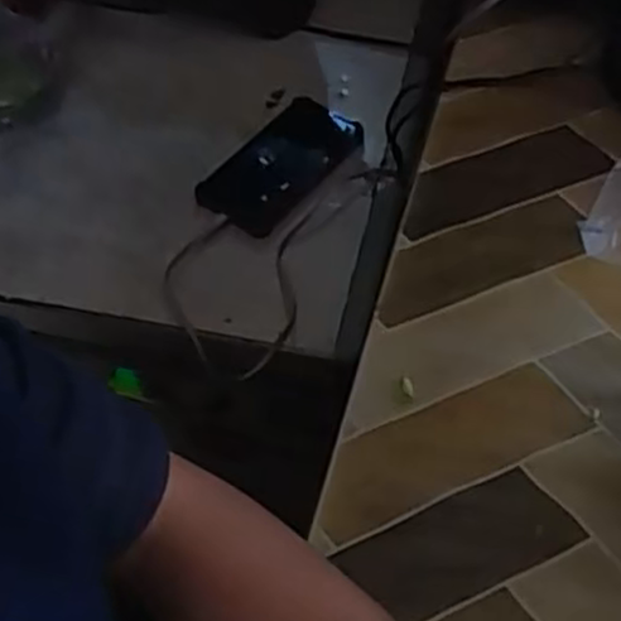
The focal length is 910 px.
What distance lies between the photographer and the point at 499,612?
16.61 inches

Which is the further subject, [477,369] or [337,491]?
[477,369]

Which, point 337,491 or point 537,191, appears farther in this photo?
point 537,191

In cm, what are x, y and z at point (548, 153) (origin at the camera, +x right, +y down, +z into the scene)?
(16.0, -10.5, 60.7)

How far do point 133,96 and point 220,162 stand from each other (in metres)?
0.12

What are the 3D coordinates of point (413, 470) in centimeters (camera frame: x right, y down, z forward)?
(5.4, 8.3, 46.8)

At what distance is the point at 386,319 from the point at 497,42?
0.26 meters

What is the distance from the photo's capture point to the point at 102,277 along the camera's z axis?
0.79m

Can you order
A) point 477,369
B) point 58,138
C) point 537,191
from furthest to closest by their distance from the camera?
1. point 58,138
2. point 537,191
3. point 477,369

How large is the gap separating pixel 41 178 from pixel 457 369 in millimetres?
491

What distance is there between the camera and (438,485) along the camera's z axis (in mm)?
461

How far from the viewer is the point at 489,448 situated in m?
0.48

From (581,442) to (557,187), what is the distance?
0.624 ft

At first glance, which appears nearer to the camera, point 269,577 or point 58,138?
point 269,577

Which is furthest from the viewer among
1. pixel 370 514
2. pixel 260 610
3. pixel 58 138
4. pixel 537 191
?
pixel 58 138

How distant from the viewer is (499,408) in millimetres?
491

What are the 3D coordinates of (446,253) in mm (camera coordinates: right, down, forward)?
(84, -35, 558)

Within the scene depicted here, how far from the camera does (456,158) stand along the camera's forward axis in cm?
60.8

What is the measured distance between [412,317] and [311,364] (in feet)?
0.74

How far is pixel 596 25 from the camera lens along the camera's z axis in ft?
2.14

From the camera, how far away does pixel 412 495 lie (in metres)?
0.46

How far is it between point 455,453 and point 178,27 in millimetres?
613

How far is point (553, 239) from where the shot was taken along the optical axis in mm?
562
